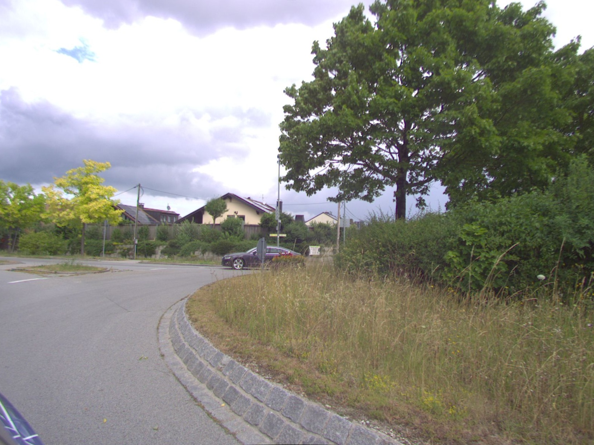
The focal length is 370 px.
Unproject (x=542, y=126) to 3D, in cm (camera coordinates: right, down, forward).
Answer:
(642, -244, 972)

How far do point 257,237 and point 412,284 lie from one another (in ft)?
84.7

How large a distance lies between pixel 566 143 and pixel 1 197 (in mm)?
37742

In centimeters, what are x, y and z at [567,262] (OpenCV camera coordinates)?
(378, 54, 521)

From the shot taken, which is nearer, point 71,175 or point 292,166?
point 292,166

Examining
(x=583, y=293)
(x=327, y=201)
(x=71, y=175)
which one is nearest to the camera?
(x=583, y=293)

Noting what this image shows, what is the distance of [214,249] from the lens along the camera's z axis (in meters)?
30.0

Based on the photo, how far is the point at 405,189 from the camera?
11.3 metres

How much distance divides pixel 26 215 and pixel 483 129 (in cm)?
3564

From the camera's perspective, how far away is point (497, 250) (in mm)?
5761

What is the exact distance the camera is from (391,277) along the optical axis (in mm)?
7564

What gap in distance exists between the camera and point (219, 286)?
42.6ft

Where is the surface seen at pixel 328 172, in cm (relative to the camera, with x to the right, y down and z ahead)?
(115, -179, 1360)

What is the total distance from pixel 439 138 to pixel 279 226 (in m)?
25.0

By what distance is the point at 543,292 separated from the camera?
5442 mm

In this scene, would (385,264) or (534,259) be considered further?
(385,264)

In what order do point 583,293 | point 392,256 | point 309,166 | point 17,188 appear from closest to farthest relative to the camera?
point 583,293 → point 392,256 → point 309,166 → point 17,188

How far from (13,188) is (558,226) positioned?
3770 cm

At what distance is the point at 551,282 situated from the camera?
542 cm

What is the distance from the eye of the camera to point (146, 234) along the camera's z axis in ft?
114

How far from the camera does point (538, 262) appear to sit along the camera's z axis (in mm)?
5449

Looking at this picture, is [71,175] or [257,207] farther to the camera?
[257,207]

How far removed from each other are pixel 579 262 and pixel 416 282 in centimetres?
264
